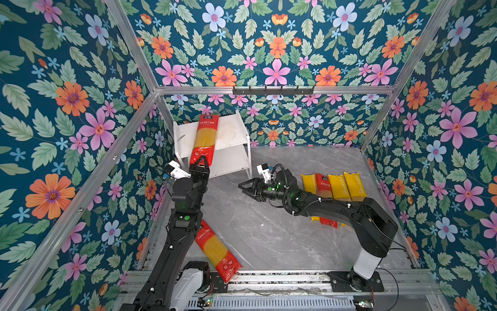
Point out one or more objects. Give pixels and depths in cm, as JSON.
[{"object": "aluminium front rail", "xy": [416, 283], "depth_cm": 76.2}]
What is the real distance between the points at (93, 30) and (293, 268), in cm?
113.1
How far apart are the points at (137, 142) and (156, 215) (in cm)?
39.0
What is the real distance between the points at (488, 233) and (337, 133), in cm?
76.7
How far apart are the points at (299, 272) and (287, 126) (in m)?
0.771
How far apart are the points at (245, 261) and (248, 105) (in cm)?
77.4
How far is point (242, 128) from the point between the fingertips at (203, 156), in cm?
20.9
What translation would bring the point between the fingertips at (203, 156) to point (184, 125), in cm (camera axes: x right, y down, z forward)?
-12.4, -14.6, 12.7
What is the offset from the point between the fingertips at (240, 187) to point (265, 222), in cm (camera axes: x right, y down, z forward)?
10.0, 18.7, 15.0
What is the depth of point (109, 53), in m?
0.697
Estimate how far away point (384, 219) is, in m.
0.492
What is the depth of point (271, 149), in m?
1.228
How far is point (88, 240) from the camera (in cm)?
62.5
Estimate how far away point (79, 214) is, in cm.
54.9
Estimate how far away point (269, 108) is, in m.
1.058
